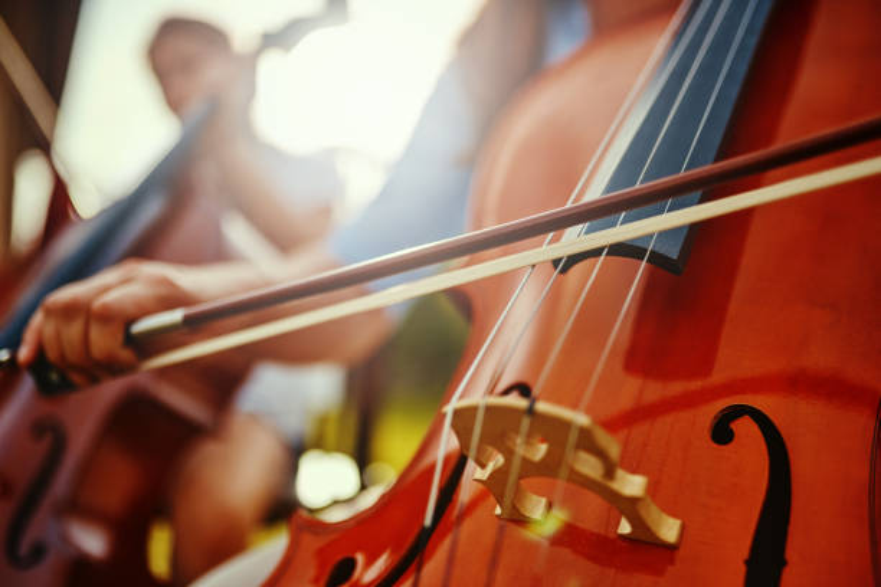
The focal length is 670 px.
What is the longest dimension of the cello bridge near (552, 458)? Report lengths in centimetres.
Best guess, 9.8 centimetres.
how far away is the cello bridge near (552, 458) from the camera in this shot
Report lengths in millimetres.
It's roughly 252 millimetres from the lens.
